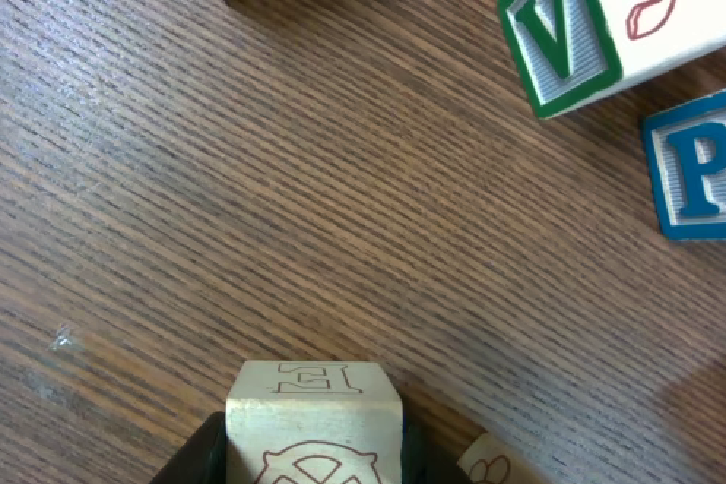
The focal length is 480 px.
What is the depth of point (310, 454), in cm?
8.0
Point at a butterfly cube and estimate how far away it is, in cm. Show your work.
Position in the image: (313, 417)
Edges: (228, 443), (400, 443)
Size in the image = 400 - 228 = 172 px
Physical size: about 2.9 cm
Depth = focal length * physical size / size in the image = 480 * 2.9 / 172 = 8.1 cm
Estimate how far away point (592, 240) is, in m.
0.111
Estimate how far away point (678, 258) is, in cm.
11.3
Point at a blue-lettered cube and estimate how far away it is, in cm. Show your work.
Position in the image: (716, 138)
Edges: (714, 95), (714, 239)
Size in the image = 239 - 95 = 144 px
Physical size: about 2.9 cm
Depth = focal length * physical size / size in the image = 480 * 2.9 / 144 = 9.7 cm
